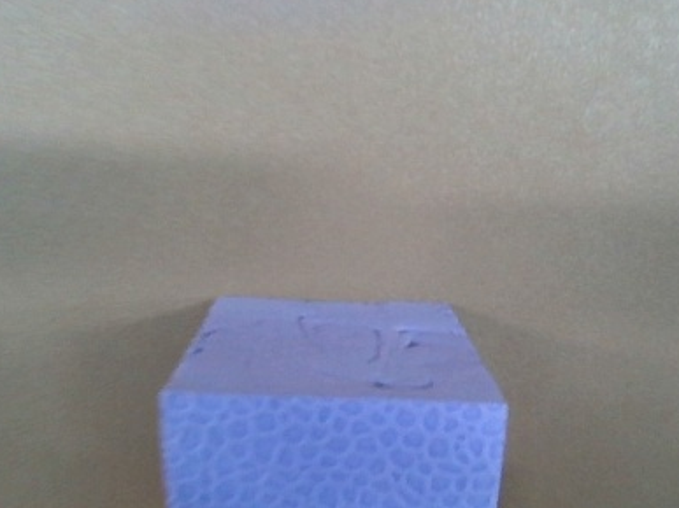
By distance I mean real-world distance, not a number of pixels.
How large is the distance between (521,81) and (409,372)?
0.248 feet

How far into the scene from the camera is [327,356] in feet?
0.436

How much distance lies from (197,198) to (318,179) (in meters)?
0.029

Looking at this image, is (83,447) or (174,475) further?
(83,447)

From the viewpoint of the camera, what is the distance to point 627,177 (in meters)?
0.163

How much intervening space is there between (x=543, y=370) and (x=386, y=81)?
8.3 centimetres

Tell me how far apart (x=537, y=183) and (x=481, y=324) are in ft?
0.124

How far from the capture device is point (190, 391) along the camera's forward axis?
0.114 meters

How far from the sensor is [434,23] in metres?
0.157

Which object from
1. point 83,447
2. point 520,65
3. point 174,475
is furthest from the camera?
point 83,447

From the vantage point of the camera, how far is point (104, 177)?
16.5 cm

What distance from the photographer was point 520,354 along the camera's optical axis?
0.567ft

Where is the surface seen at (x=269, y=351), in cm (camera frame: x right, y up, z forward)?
(-1.4, -2.0, 13.5)

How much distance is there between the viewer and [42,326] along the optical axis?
173 mm

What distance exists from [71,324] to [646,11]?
0.156 m

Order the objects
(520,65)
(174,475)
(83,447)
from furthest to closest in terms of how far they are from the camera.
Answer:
(83,447) → (520,65) → (174,475)

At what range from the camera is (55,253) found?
0.554ft

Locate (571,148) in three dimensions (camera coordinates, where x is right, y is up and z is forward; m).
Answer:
(0.055, 0.025, 0.162)

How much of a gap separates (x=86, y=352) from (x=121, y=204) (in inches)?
1.56

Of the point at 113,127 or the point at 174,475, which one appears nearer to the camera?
the point at 174,475

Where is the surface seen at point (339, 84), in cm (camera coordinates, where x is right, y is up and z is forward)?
(0.0, 3.8, 16.0)

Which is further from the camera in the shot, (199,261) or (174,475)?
(199,261)

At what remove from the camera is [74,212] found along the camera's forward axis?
0.547 feet
